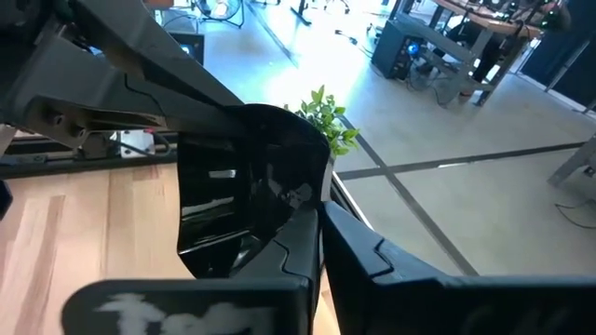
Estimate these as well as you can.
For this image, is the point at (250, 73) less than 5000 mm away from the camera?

Yes.

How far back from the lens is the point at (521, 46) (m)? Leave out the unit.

2.956

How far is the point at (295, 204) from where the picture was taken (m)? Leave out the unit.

0.133

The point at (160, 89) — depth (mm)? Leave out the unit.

116

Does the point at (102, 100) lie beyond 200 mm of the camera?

No.

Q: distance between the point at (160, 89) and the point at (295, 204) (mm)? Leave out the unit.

72

